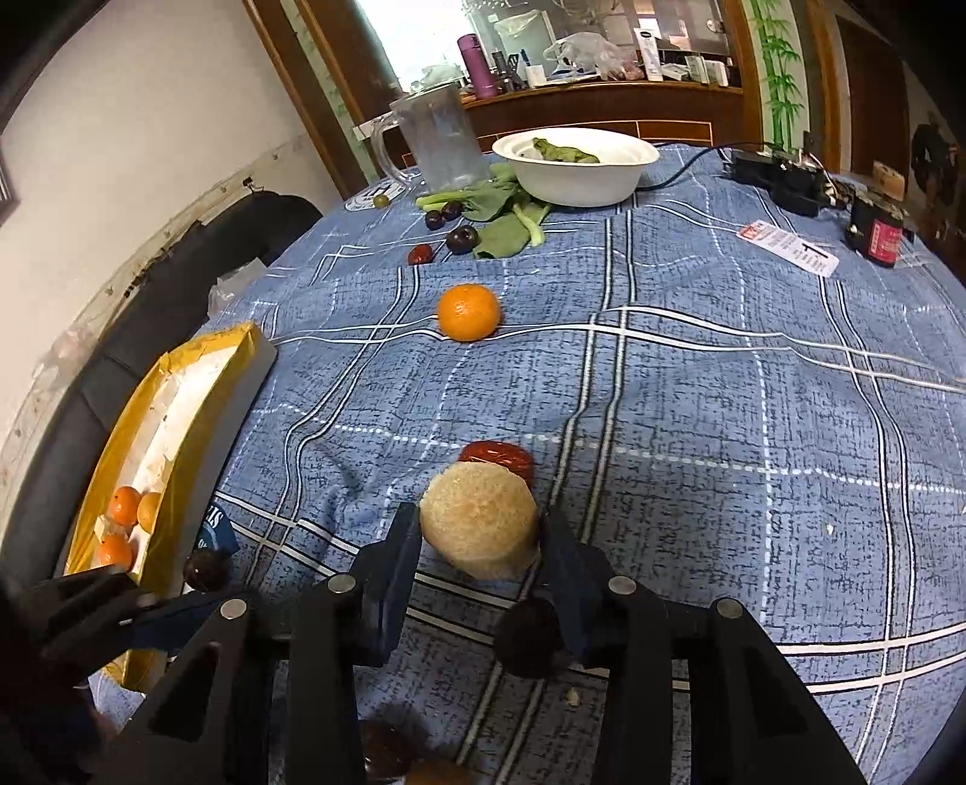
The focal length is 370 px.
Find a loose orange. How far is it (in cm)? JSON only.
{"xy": [470, 313], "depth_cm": 19.7}
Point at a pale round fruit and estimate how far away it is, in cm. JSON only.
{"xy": [479, 527], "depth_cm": 10.7}
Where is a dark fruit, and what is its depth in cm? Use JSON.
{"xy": [532, 634], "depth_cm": 9.7}
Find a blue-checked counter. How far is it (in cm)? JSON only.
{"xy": [725, 393], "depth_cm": 13.9}
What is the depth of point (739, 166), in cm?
25.5
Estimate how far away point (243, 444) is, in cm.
22.6
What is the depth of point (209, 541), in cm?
17.9
